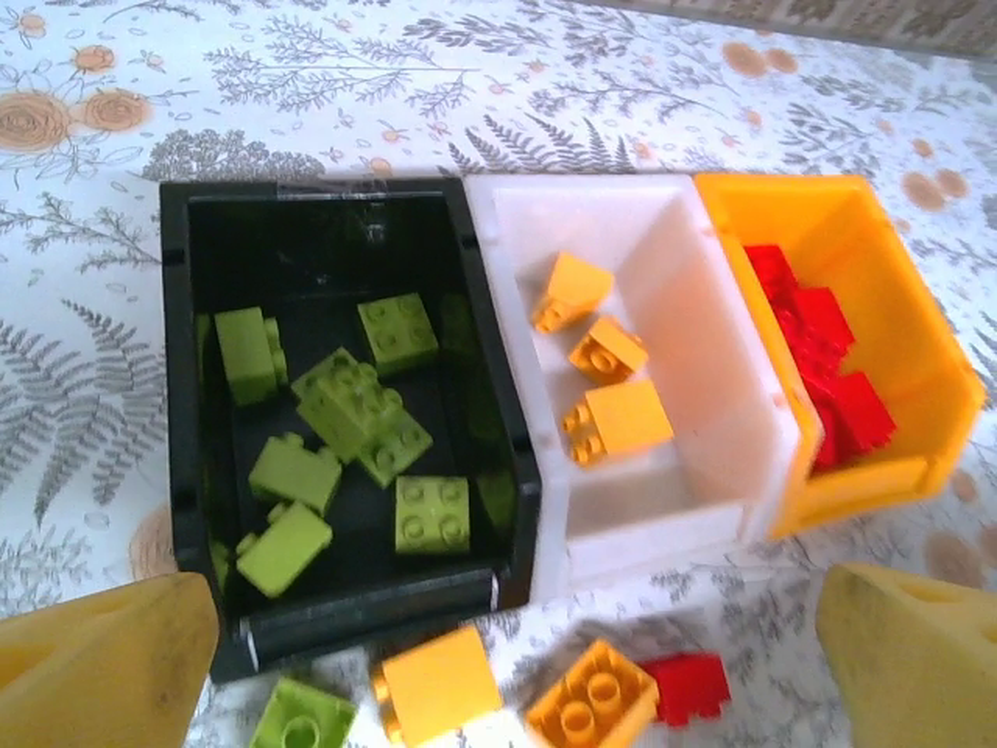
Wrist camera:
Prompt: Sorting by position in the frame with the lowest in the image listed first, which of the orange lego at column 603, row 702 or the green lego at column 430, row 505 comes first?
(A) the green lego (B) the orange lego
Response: B

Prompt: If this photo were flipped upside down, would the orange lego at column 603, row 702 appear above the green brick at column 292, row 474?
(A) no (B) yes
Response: B

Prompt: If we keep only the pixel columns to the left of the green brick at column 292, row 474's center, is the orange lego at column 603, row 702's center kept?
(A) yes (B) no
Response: B

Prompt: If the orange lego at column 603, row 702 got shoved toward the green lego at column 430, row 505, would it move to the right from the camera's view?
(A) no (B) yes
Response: A

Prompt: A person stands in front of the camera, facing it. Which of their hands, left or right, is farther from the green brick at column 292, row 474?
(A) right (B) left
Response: B

